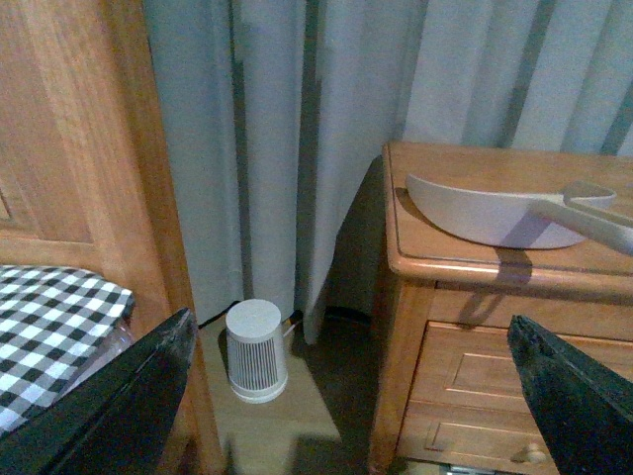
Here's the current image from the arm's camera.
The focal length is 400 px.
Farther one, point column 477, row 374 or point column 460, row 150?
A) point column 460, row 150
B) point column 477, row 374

A

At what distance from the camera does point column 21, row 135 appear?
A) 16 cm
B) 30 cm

B

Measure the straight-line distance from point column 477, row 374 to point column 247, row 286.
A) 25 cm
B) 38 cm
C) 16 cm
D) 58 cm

D

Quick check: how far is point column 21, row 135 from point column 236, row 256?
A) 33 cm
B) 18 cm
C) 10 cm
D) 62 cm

D

